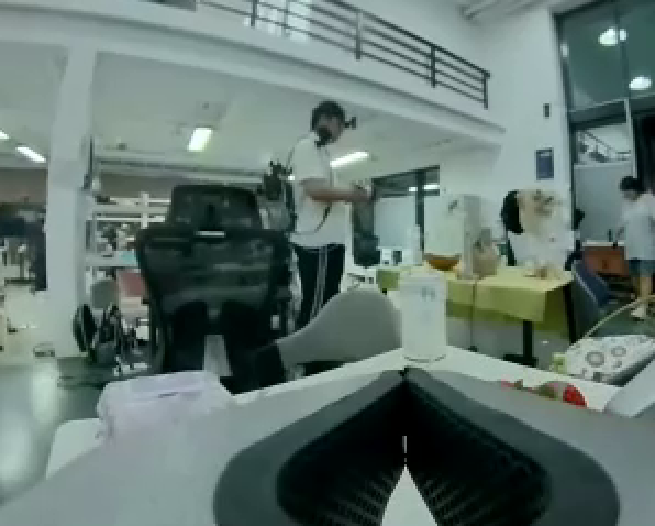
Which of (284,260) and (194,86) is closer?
(284,260)

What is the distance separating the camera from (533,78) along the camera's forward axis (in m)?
4.231

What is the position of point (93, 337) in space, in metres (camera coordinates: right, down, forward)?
(-1.690, 0.572, 2.268)

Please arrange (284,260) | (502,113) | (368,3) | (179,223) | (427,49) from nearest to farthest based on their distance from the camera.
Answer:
1. (179,223)
2. (284,260)
3. (368,3)
4. (427,49)
5. (502,113)

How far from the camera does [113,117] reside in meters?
3.852

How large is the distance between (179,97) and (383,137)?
10.054 ft

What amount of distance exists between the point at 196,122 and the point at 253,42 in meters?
1.880

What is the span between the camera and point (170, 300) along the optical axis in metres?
1.211

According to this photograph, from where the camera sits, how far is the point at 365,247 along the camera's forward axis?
24.516 feet

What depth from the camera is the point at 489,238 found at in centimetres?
178.7

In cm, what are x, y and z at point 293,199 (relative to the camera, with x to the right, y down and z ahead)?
(-20.9, -37.7, 198.6)

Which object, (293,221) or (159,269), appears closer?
(159,269)

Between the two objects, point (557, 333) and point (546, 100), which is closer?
point (557, 333)

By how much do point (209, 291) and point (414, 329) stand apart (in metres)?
0.871

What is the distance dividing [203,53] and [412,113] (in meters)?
2.663

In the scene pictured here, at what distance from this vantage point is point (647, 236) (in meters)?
3.040

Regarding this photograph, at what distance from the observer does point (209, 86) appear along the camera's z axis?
10.534ft

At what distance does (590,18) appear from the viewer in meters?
3.360

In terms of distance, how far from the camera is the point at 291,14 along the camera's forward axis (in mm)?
3208

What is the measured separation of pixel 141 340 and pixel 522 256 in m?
4.984

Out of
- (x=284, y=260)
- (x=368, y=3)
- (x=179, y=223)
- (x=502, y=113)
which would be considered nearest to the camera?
(x=179, y=223)

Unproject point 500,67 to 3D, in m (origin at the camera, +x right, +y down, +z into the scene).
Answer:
(2.974, -3.436, 4.701)

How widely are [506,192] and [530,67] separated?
2.217 meters
